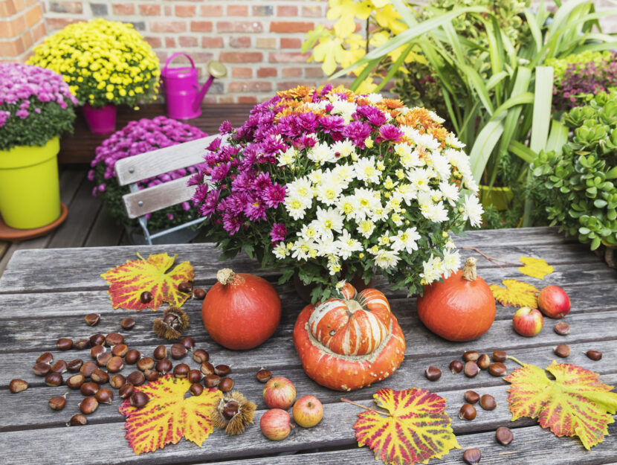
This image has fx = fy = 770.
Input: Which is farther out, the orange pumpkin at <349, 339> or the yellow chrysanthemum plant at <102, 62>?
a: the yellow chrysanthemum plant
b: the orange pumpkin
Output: a: the yellow chrysanthemum plant
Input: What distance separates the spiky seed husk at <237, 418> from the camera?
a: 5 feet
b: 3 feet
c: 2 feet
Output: a: 5 feet
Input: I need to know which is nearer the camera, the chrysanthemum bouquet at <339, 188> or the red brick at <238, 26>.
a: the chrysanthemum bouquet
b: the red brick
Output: a: the chrysanthemum bouquet
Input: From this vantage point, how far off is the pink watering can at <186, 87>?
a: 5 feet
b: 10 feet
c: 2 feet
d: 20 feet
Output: b: 10 feet
